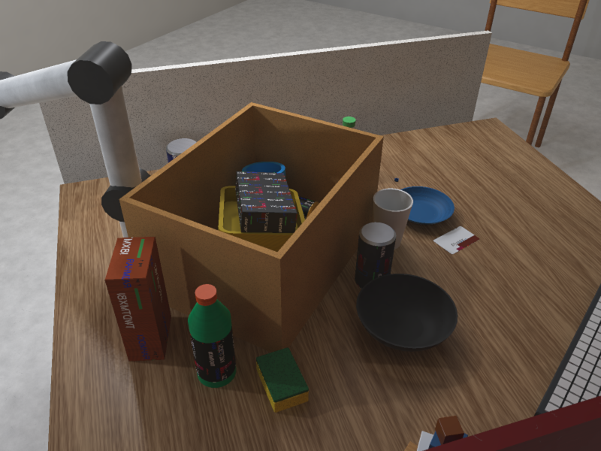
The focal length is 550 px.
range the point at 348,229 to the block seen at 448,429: 46.4cm
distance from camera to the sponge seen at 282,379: 84.5cm
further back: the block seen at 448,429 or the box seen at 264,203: The box
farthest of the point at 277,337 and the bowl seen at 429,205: The bowl seen at 429,205
